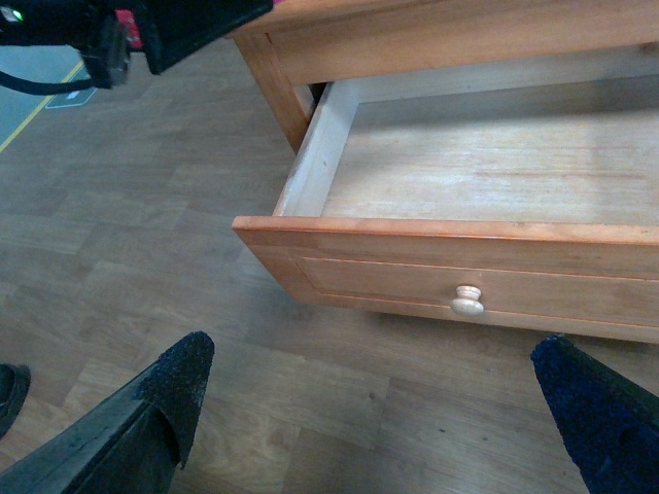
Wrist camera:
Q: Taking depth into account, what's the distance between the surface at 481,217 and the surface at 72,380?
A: About 86.7 cm.
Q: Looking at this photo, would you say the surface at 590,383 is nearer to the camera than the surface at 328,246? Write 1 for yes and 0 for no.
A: 1
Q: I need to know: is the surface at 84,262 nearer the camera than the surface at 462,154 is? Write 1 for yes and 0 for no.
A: 0
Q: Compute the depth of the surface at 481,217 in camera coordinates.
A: About 38.3 cm.
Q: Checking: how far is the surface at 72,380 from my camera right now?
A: About 84.0 cm.
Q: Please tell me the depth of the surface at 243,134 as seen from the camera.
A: About 110.4 cm.
